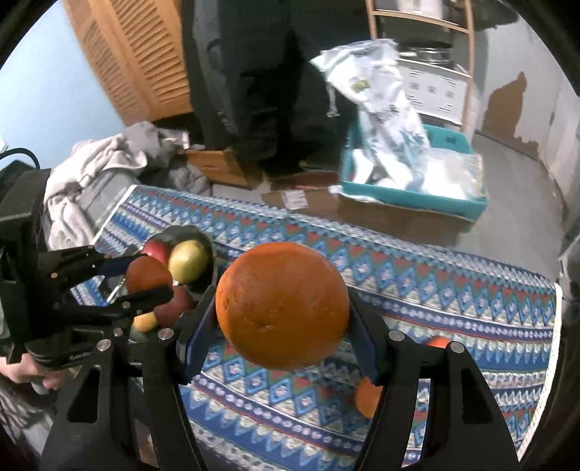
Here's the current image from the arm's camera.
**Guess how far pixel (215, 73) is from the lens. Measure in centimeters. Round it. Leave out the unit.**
44

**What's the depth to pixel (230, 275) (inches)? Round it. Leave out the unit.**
4

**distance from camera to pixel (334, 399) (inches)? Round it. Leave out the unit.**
9

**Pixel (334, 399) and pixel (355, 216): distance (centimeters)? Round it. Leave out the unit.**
40

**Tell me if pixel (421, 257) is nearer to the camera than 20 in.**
yes

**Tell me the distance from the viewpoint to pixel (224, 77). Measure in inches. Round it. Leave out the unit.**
17

